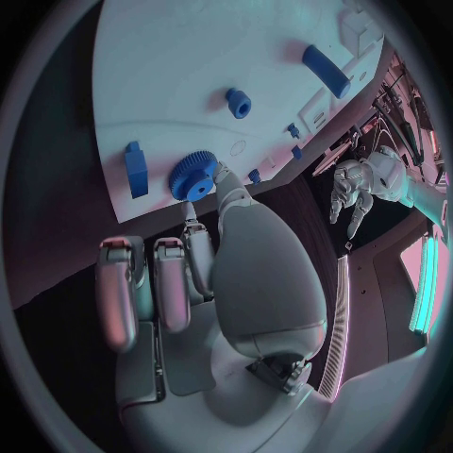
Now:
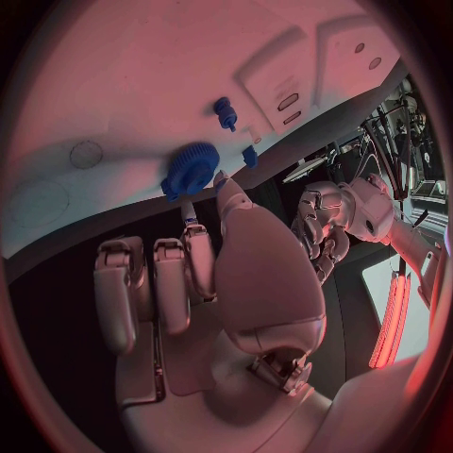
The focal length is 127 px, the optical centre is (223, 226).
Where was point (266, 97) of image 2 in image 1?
[309, 119]
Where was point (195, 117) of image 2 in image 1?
[280, 132]
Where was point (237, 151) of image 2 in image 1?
[289, 150]
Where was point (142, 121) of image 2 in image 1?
[263, 134]
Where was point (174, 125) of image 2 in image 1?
[271, 136]
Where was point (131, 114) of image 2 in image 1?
[262, 130]
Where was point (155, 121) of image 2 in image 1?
[267, 134]
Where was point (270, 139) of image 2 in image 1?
[307, 138]
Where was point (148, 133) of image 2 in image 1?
[262, 140]
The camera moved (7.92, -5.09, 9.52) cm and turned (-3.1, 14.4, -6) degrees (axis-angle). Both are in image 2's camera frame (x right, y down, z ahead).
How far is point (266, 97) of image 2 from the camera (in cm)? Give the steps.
Match in image 1: (309, 119)
Lens distortion: too large to triangulate
Estimated depth: about 8.1 cm
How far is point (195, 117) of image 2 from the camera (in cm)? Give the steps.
Match in image 1: (280, 132)
Lens distortion: too large to triangulate
Estimated depth: about 8.4 cm
